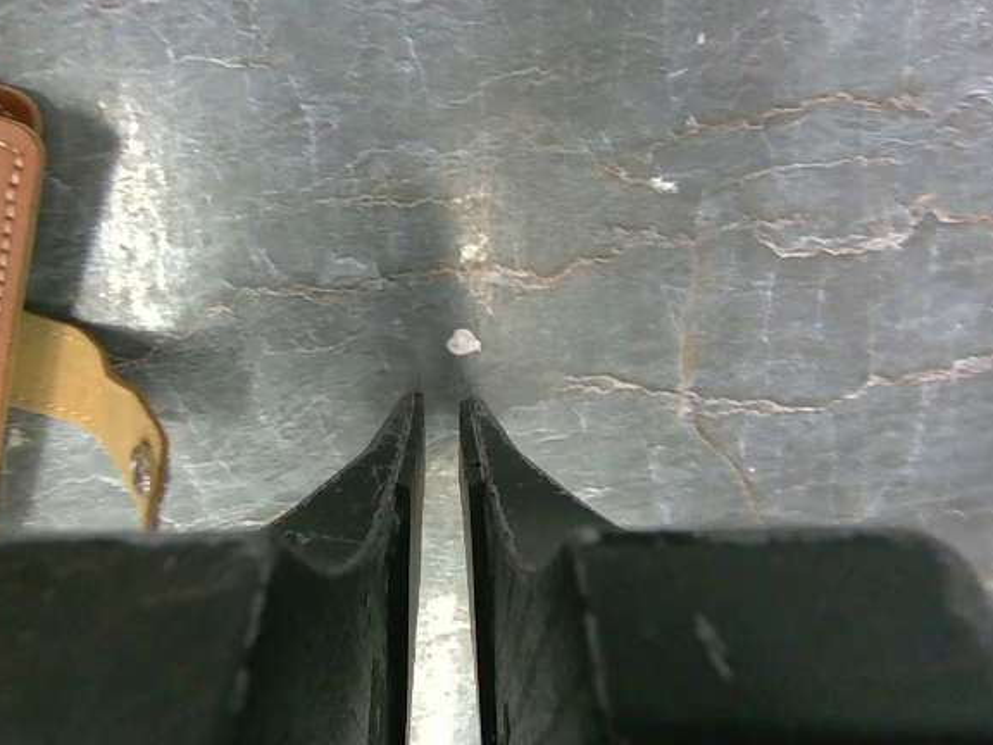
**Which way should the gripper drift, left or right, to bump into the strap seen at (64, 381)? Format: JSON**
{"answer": "left"}

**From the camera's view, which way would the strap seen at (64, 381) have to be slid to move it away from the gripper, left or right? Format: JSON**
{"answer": "left"}

